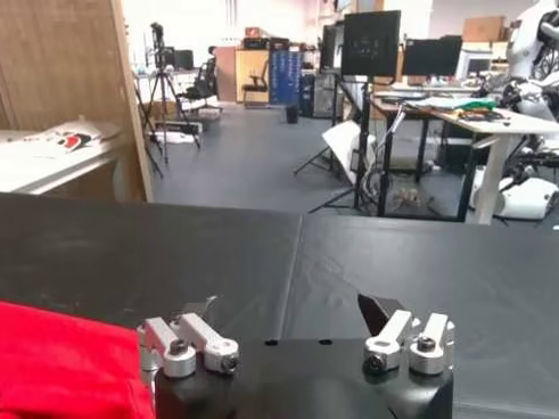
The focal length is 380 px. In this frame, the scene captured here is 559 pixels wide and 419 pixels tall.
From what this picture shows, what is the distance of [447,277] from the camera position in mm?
462

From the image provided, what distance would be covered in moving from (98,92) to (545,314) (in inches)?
58.74

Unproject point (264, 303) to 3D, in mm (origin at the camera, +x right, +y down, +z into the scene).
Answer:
(-17, 104, 412)

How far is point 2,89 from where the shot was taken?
1.39 m

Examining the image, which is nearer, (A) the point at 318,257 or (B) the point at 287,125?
(A) the point at 318,257

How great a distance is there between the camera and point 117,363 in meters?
0.31

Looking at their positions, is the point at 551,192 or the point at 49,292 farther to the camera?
the point at 551,192

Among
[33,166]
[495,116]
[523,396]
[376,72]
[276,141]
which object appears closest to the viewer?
[523,396]

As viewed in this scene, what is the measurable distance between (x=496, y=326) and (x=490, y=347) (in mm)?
38

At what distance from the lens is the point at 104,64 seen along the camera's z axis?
4.466ft

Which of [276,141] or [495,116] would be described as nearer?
[495,116]

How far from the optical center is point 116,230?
573mm

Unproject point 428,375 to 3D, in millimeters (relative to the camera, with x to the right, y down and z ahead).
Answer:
(58, 65, 146)

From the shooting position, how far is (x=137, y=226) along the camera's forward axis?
590mm

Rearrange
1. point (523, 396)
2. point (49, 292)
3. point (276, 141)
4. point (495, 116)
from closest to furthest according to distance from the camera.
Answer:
point (523, 396)
point (49, 292)
point (495, 116)
point (276, 141)

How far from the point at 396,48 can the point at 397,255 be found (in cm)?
173.2

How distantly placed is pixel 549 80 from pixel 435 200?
41.20 inches

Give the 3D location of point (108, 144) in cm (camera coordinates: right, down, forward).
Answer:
(-53.6, -20.5, 116.4)

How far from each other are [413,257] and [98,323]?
1.265ft

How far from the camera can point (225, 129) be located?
531.1 cm

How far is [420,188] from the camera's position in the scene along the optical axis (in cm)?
311.1

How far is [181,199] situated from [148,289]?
2515 mm

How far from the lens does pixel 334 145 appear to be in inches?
125.33
